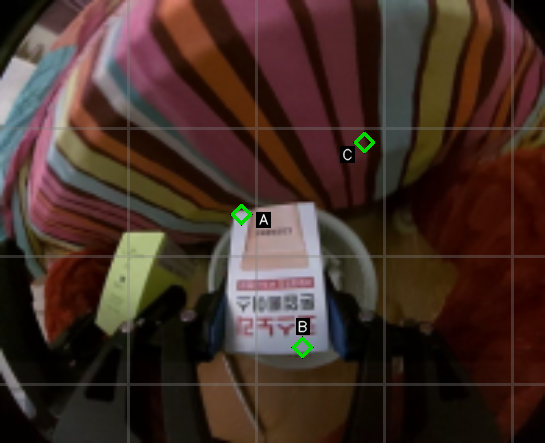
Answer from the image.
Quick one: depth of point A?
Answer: Approx. 4.6 inches
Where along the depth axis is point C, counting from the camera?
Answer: Approx. 5.4 inches
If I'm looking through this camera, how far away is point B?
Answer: Approx. 2.9 inches
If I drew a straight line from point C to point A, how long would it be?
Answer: Approx. 4.1 inches
